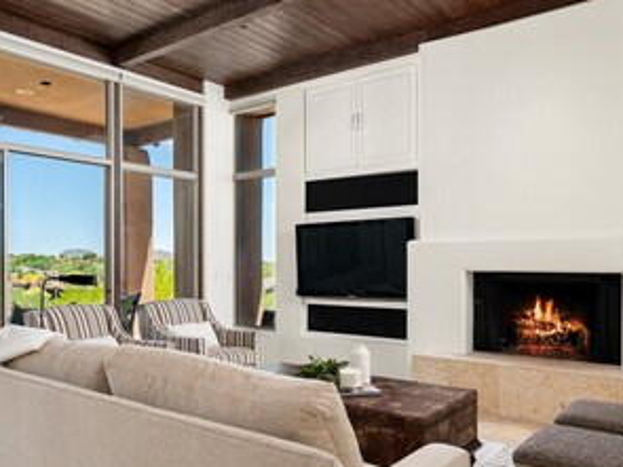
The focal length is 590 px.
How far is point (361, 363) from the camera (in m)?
3.582
